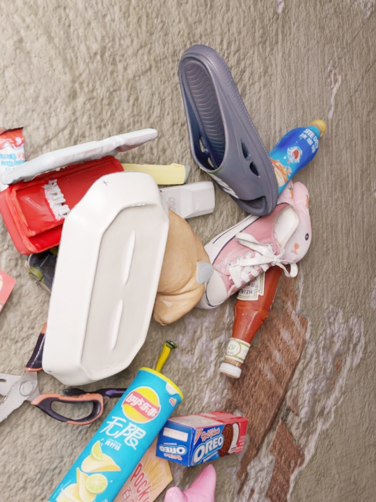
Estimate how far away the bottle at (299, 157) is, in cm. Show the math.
Edges: (321, 120), (279, 193)
Real span across the view ~ 14.5 cm
Apparent span = sqrt((321 - 279)**2 + (193 - 120)**2) = 84 px
Focal length ~ 640 px
Distance from the camera = focal length * real span / apparent span = 640 * 14.5 / 84 = 110.5 cm
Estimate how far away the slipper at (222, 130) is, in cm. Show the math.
Edges: (186, 49), (264, 215)
Real span across the view ~ 26.1 cm
Apparent span = sqrt((264 - 186)**2 + (215 - 49)**2) = 183 px
Distance from the camera = focal length * real span / apparent span = 640 * 26.1 / 183 = 91.3 cm
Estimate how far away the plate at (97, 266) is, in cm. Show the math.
Edges: (126, 172), (87, 383)
Real span across the view ~ 24.3 cm
Apparent span = sqrt((126 - 87)**2 + (383 - 172)**2) = 215 px
Distance from the camera = focal length * real span / apparent span = 640 * 24.3 / 215 = 72.3 cm
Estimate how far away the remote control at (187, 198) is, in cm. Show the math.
Edges: (163, 204), (215, 196)
Real span across the view ~ 7.5 cm
Apparent span = sqrt((215 - 163)**2 + (204 - 196)**2) = 53 px
Distance from the camera = focal length * real span / apparent span = 640 * 7.5 / 53 = 90.6 cm
